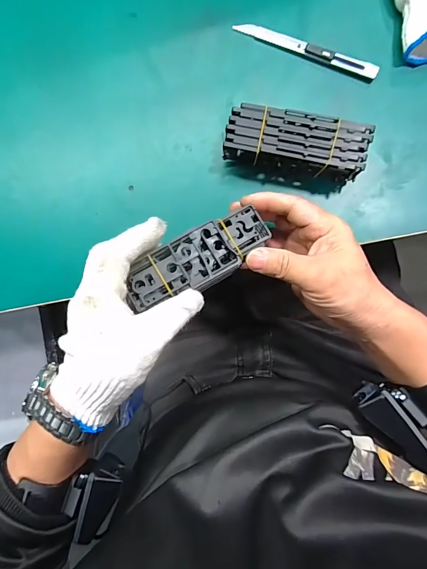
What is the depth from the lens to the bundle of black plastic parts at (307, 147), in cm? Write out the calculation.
Edges: (225, 129), (368, 155)
True size parallel to the image plane ≈ 14.0 cm
Size in the image = √((368 − 225)² + (155 − 129)²) = 145 px
Focal length ≈ 330 px
Distance from the camera = focal length × true size / size in the image = 330 × 14.0 / 145 = 31.9 cm
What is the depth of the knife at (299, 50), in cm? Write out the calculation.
Edges: (232, 27), (377, 75)
True size parallel to the image plane ≈ 15.4 cm
Size in the image = √((377 − 232)² + (75 − 27)²) = 153 px
Distance from the camera = focal length × true size / size in the image = 330 × 15.4 / 153 = 33.2 cm
